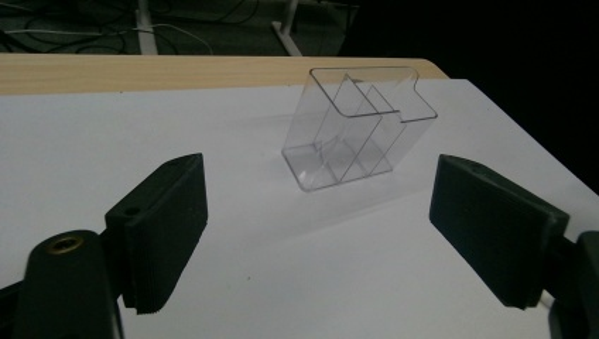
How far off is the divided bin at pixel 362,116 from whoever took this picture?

237 mm

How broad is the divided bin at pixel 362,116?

145 mm

